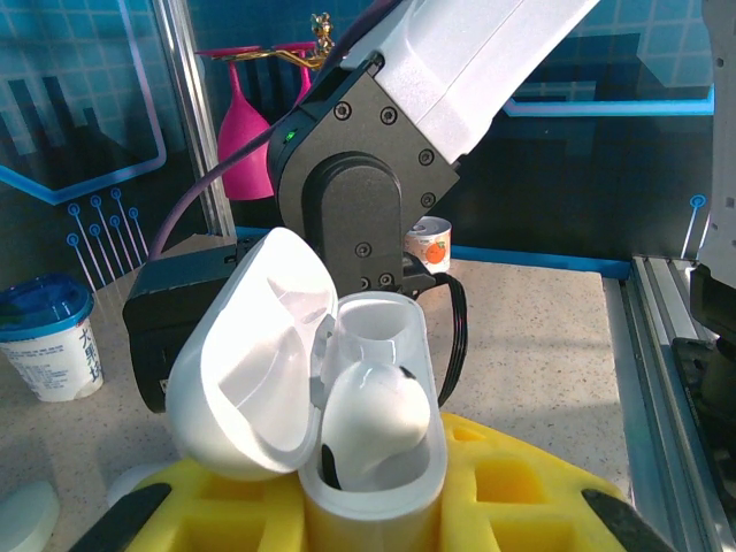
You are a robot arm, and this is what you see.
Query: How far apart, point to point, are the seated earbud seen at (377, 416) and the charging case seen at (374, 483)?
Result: 1.0 centimeters.
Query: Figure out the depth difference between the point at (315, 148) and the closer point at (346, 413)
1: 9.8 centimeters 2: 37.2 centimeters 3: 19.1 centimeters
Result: 1
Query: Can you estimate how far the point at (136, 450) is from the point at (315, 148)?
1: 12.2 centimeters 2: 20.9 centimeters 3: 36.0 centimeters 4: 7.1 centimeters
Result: 3
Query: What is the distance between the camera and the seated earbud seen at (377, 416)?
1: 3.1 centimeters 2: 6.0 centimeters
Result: 2
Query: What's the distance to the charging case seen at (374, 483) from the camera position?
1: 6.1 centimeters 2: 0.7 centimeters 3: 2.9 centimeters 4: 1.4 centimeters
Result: 1
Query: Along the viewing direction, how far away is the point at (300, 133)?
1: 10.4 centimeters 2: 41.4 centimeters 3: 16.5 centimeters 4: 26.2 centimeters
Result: 3
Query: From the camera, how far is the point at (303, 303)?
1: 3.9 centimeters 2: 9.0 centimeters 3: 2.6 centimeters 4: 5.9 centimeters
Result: 2
